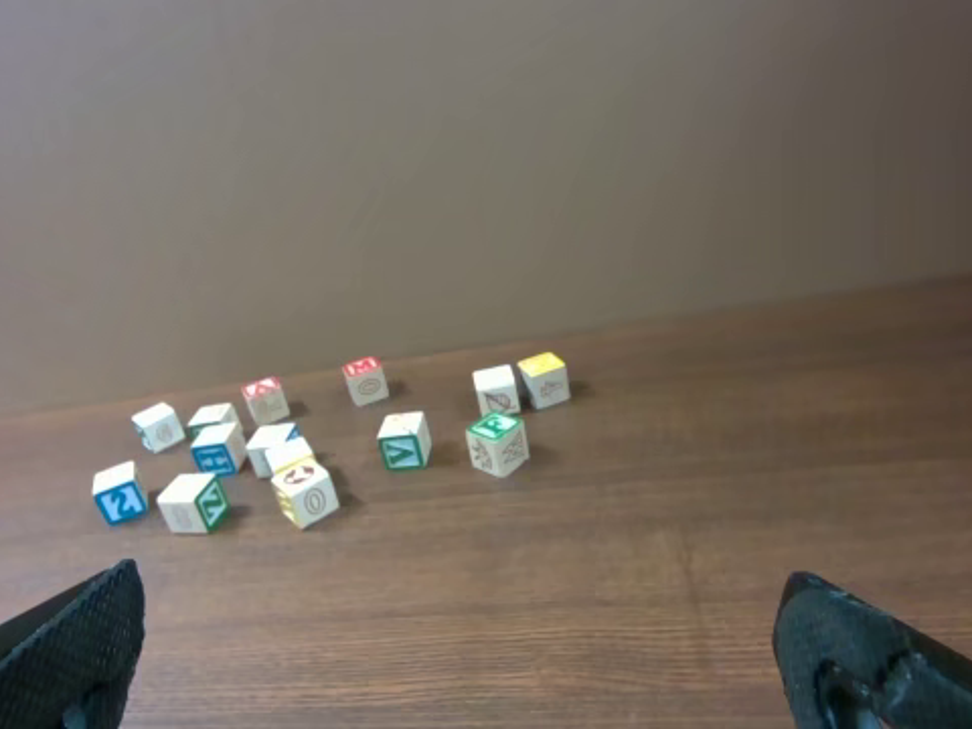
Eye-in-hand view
Horizontally, the football cube at (495, 436) is offset from the gripper to the right.
Centering the tool tip on the green-faced cube at (406, 428) calls for a sideways translation of 4.0cm left.
Along where the gripper points, the separation between its tips and the football cube at (495, 436) is 30.1cm.
